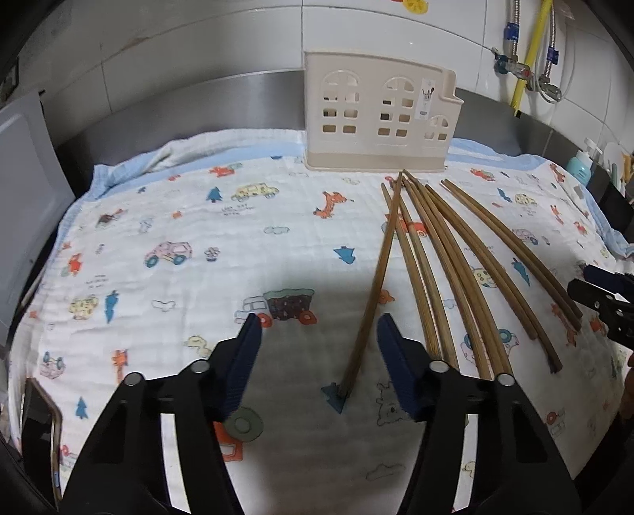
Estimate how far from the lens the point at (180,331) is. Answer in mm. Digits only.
142

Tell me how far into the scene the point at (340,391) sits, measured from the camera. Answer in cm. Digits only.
12.3

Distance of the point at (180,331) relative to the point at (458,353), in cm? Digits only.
19.0

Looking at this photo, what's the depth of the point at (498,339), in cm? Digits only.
13.5

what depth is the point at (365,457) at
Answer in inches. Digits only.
3.8

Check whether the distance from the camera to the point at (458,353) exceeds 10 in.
no

